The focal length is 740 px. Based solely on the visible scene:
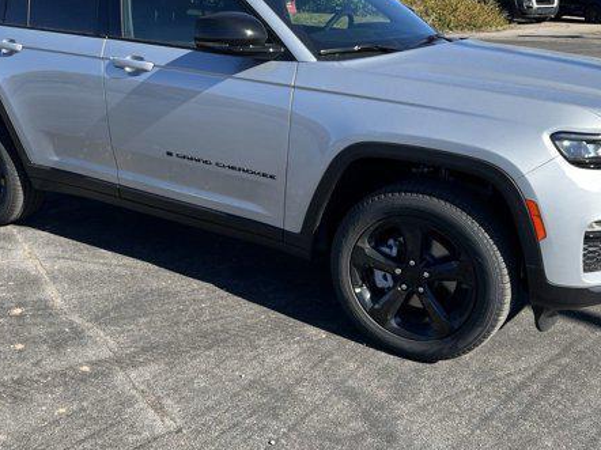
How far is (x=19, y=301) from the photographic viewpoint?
394cm

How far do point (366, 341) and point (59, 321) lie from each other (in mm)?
1565

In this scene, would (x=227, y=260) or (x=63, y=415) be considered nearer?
(x=63, y=415)

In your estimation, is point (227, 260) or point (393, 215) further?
point (227, 260)

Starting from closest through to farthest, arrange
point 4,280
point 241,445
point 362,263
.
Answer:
point 241,445 < point 362,263 < point 4,280

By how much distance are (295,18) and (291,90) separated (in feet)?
1.50

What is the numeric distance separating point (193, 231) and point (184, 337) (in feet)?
4.98

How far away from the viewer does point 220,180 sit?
3710 millimetres

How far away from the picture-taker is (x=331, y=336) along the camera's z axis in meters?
3.69

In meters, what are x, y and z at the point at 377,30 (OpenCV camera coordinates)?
(0.40, -1.02, 3.94)

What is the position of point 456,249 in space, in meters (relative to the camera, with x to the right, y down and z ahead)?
(0.67, 0.11, 3.26)

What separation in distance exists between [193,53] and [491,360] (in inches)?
81.3

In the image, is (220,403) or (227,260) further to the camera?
(227,260)

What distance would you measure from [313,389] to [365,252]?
2.21ft

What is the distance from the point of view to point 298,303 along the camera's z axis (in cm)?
403

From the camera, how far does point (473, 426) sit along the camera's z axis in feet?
9.84

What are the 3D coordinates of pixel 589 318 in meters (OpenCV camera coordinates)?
(1.50, 0.49, 3.95)

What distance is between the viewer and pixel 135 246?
474 centimetres

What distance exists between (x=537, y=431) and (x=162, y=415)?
4.92 feet

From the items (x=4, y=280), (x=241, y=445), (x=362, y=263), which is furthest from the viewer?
(x=4, y=280)

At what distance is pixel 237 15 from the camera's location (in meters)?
3.31

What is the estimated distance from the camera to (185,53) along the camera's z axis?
370 centimetres

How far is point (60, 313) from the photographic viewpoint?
12.5ft
